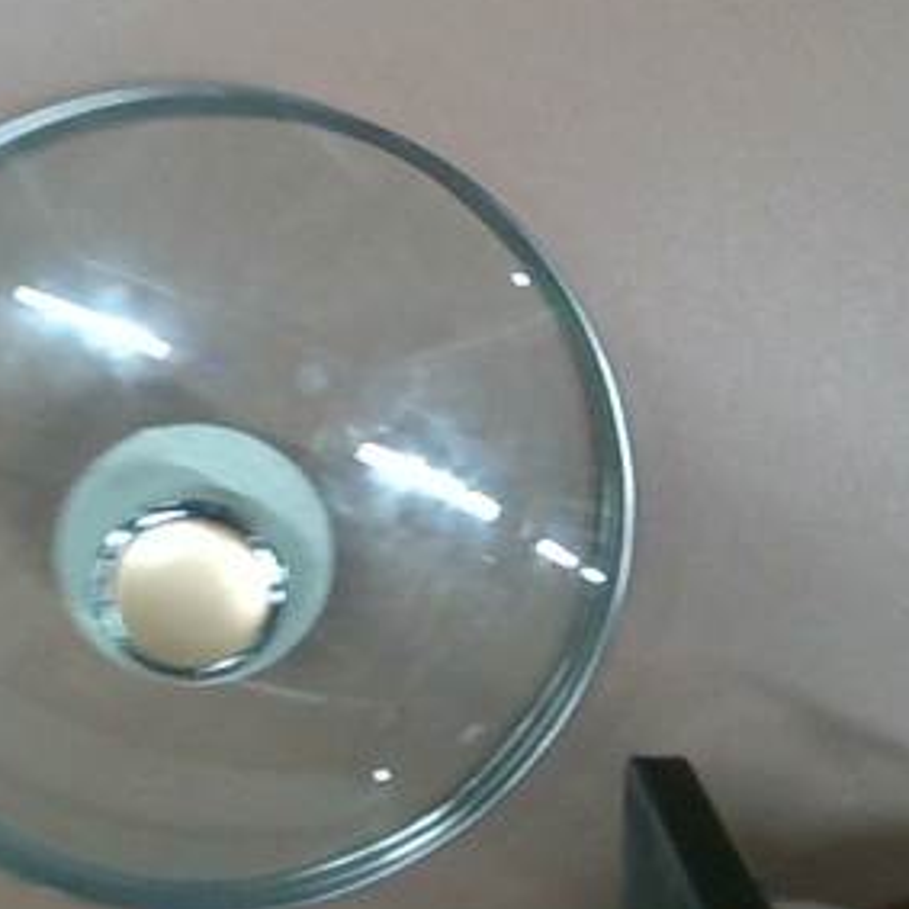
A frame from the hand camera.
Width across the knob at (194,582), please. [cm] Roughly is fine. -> 4 centimeters
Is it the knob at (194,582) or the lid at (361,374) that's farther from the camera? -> The lid
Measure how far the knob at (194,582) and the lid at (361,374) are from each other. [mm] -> 87 millimeters
